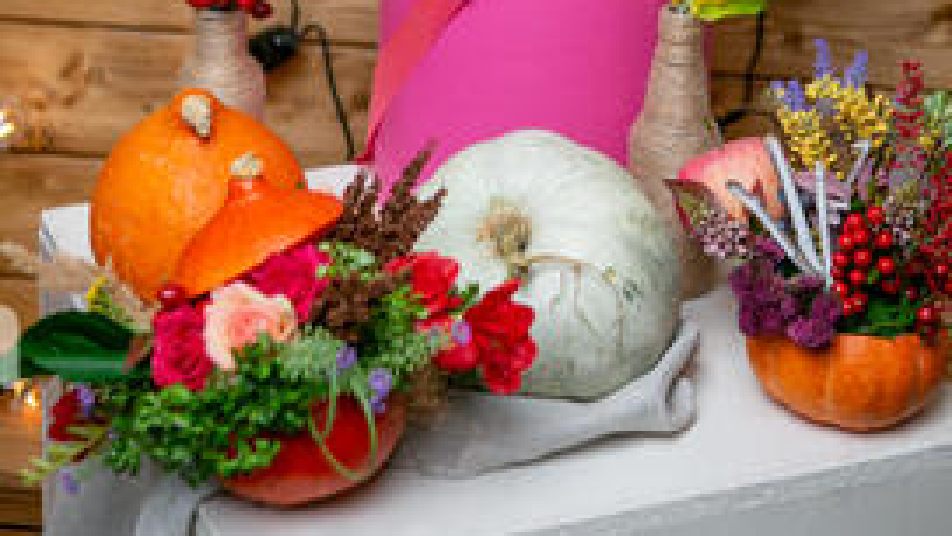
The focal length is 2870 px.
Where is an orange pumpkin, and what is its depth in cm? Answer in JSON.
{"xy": [176, 183], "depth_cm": 193.3}
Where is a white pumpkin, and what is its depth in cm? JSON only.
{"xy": [565, 257], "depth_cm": 188.3}
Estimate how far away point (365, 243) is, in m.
1.836
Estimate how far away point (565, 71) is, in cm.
208.5
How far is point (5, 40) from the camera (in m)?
2.585
